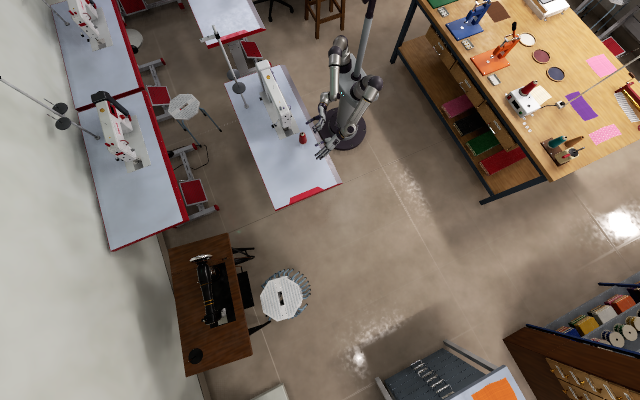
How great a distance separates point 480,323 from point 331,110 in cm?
266.9

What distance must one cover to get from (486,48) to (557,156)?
42.98 inches

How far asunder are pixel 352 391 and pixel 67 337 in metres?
2.082

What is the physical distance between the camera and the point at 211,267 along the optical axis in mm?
1718

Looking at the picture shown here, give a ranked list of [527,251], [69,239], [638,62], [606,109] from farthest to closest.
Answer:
[638,62], [527,251], [606,109], [69,239]

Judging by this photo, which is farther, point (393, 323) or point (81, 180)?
point (393, 323)

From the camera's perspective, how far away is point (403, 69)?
3143 millimetres

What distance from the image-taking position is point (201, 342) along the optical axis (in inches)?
63.49

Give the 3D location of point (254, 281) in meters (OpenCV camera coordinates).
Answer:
(-0.637, 0.793, 2.438)

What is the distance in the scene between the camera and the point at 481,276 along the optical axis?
250.0cm

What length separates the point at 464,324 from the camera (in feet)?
7.806

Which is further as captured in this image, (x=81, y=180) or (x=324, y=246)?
(x=324, y=246)

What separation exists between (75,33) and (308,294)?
10.278 feet

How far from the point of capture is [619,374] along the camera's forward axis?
59.10 inches

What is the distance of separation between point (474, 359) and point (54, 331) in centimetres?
259.3

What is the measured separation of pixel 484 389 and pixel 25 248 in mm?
2698

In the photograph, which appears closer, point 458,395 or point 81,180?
point 458,395

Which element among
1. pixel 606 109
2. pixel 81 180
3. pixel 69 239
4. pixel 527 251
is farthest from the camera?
pixel 527 251

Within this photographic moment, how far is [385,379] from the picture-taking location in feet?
7.362

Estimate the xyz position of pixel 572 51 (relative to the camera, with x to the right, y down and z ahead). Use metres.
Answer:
(2.216, -1.303, 2.199)

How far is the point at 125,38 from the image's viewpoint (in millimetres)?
2234

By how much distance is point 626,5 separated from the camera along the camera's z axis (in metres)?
3.186

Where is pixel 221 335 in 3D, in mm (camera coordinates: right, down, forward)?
(-639, 879, 1626)
